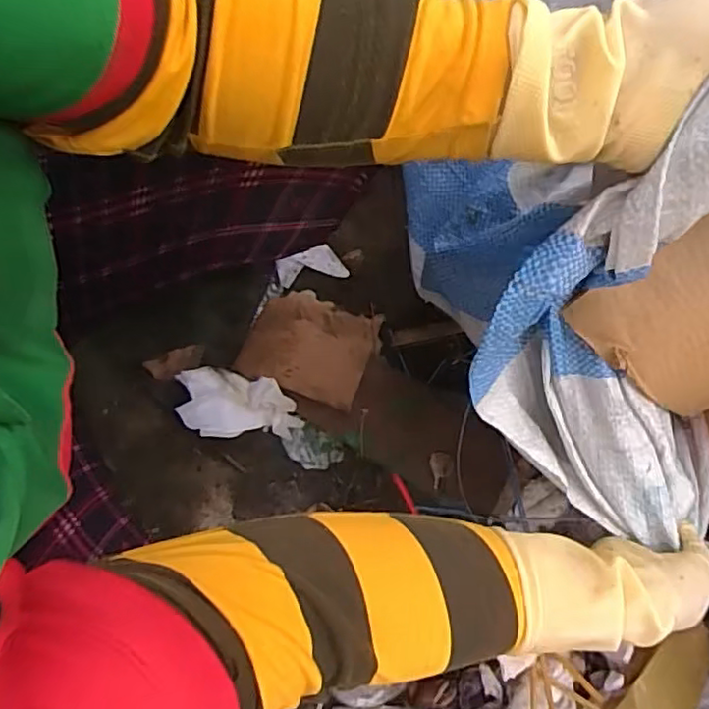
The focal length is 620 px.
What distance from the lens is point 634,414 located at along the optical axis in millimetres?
463

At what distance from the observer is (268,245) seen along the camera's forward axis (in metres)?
0.426

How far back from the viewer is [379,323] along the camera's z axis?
0.764m

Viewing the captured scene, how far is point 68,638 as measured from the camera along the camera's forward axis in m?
0.264

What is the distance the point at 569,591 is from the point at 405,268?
455 mm

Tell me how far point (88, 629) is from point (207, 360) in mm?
493

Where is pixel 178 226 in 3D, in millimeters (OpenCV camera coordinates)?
(-115, -84, 406)

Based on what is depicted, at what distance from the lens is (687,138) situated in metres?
0.308

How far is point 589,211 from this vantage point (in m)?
0.344

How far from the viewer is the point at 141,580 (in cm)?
30.6

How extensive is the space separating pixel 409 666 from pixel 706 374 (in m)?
0.308

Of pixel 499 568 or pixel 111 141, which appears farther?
pixel 499 568

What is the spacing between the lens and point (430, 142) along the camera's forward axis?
1.044ft

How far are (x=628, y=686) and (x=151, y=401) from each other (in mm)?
592

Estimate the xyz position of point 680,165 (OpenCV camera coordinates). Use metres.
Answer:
(0.163, -0.095, 0.312)

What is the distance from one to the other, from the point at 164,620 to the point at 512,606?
216mm

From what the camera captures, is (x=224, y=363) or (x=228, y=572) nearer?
(x=228, y=572)

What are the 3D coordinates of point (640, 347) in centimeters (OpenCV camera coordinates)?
(20.4, -0.5, 44.4)

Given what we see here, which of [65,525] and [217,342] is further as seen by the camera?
[217,342]

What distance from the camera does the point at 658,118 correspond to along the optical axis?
1.006 ft

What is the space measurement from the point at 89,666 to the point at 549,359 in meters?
0.352

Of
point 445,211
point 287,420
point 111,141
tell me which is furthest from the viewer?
point 287,420

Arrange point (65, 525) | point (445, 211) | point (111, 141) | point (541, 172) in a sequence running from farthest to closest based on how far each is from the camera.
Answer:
point (445, 211) → point (541, 172) → point (65, 525) → point (111, 141)
